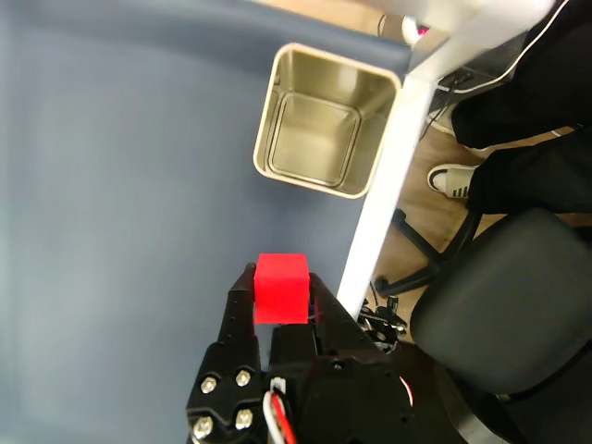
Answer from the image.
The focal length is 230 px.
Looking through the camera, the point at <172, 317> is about two hundred fifty-eight millimetres away.
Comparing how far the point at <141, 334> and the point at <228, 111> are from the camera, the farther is the point at <141, 334>.
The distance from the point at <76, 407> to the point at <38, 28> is four hundred fifteen millimetres.
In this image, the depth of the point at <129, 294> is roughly two hundred fifty-one millimetres.
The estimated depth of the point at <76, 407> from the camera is two hundred seventy-six millimetres.
